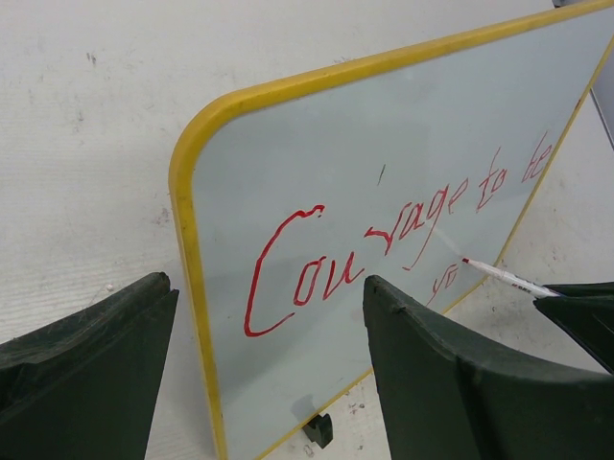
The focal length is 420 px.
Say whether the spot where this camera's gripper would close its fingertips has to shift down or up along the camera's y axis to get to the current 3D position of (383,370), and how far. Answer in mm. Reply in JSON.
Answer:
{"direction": "down", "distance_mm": 21}

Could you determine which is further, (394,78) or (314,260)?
(314,260)

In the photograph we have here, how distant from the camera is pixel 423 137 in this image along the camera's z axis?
0.685 feet

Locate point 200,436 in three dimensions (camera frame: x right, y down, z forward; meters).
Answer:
(-0.081, 0.159, 0.310)

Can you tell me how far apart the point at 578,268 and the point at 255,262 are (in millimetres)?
577

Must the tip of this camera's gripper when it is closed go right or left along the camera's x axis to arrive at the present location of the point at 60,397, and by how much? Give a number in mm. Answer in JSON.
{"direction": "left", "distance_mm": 30}

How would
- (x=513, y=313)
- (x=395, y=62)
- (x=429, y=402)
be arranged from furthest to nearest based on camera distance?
(x=513, y=313) → (x=395, y=62) → (x=429, y=402)

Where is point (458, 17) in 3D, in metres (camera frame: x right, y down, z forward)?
(0.224, -0.317, 0.635)

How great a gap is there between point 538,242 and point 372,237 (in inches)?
17.05

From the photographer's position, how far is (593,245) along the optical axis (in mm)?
626

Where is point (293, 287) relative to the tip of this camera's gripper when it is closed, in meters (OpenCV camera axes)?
(0.008, 0.009, 0.054)

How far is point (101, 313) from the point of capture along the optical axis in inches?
3.88

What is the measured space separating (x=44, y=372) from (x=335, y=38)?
509mm

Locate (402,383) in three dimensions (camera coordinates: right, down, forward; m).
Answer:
(0.023, 0.037, 0.101)

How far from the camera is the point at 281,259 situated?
0.600 ft

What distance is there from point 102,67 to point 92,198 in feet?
0.409

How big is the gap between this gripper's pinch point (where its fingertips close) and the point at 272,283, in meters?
0.040

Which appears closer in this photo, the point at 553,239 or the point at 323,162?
the point at 323,162

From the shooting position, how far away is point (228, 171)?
0.135 m

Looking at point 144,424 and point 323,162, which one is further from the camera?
point 323,162

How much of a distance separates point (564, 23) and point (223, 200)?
0.768 feet

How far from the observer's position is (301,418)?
0.314 m

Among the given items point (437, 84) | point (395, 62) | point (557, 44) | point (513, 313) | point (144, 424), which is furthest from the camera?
point (513, 313)

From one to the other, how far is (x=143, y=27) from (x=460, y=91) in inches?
12.56

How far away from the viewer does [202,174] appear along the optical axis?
129mm

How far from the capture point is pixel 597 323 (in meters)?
0.333

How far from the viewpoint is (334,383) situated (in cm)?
32.0
